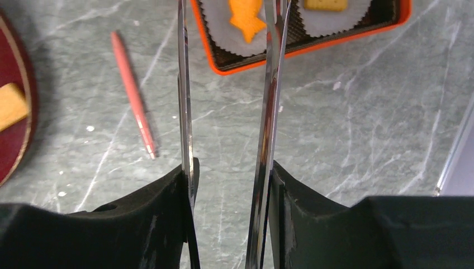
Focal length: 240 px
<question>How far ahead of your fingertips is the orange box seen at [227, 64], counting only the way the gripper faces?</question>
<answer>13 cm</answer>
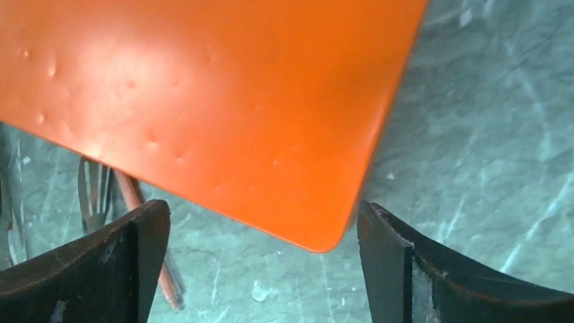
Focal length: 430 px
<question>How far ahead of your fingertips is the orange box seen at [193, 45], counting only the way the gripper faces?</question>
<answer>16 cm</answer>
